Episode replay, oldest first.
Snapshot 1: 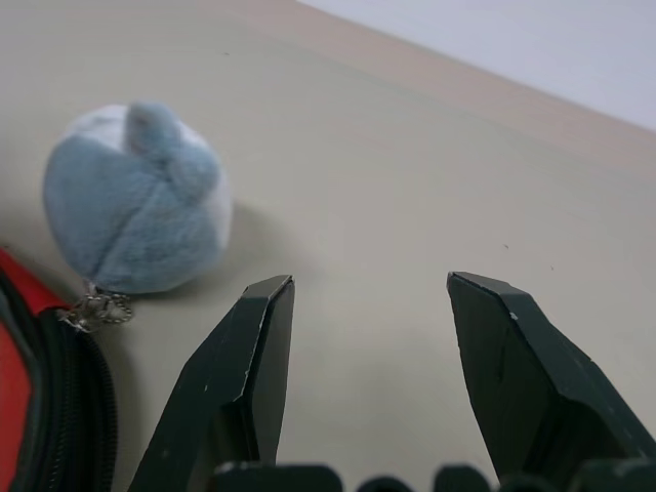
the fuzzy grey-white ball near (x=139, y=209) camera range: 13.9 cm
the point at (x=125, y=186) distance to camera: 13.7 cm
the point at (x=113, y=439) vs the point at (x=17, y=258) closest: the point at (x=113, y=439)
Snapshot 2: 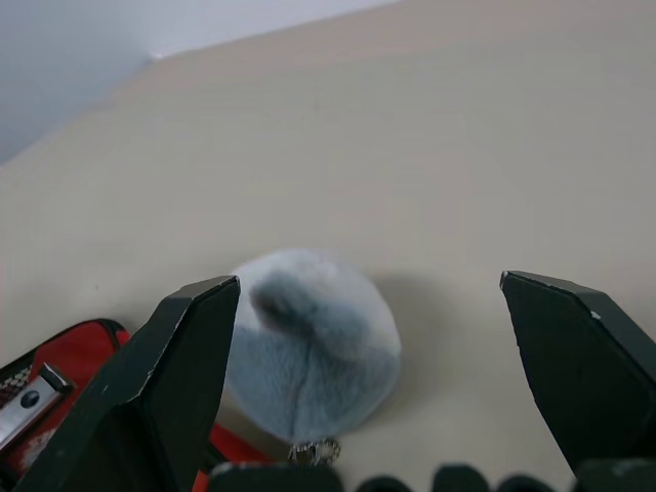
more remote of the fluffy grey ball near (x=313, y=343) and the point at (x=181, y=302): the fluffy grey ball near (x=313, y=343)
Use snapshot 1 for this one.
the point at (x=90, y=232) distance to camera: 14.2 cm
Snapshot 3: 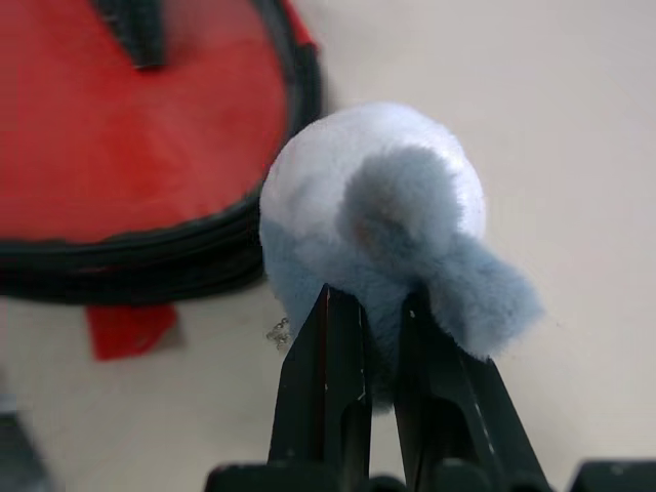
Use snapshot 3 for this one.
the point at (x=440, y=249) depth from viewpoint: 6.6 cm
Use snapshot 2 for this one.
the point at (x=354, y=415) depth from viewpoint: 14.1 cm
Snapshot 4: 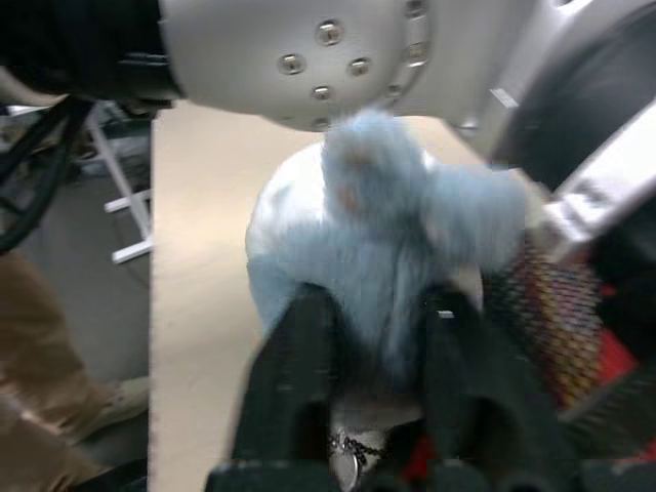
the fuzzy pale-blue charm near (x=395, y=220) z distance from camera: 7.4 cm
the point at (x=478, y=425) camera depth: 6.2 cm
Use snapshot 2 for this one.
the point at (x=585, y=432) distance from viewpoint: 7.1 cm
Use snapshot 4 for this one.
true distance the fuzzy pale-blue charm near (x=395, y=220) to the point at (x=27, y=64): 9.8 cm
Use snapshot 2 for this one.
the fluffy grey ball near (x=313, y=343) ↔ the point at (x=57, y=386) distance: 14.8 cm
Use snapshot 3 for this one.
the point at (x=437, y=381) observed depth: 6.0 cm
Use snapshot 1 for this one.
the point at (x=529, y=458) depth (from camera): 6.5 cm
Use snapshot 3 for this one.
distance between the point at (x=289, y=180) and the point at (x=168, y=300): 7.8 cm
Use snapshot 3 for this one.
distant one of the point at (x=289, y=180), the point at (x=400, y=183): the point at (x=289, y=180)
